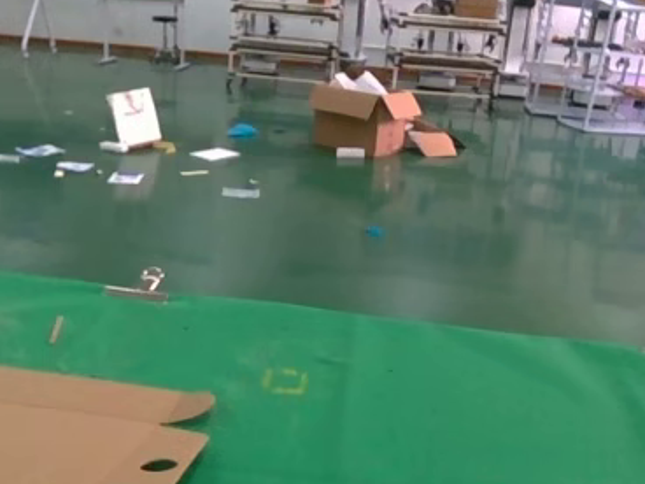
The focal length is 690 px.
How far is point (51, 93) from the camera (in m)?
4.618
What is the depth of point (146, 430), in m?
0.514
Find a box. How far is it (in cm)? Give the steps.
Location: (349, 116)
Edges: (314, 118), (405, 126)
Size in pixels = √((405 - 314)² + (126 - 118)²) = 91 px
True size ≈ 52.8 cm
Depth = focal length · true size / size in pixels = 690 · 52.8 / 91 = 400.4 cm
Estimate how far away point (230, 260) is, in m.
2.530
